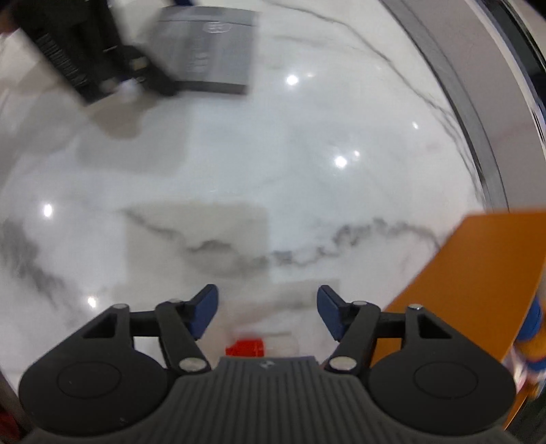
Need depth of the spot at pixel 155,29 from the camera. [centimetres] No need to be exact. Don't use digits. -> Thirteen centimetres
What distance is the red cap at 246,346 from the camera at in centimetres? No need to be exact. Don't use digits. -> Fifteen centimetres
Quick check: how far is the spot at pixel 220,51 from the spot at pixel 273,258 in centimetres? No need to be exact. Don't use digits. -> Fifteen centimetres
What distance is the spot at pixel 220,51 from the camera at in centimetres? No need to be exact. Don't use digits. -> Fourteen centimetres
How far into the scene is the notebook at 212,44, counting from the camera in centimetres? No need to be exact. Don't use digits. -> Fourteen centimetres
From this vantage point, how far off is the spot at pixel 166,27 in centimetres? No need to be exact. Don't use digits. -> Thirteen centimetres
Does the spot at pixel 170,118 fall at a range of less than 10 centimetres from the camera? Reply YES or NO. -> NO
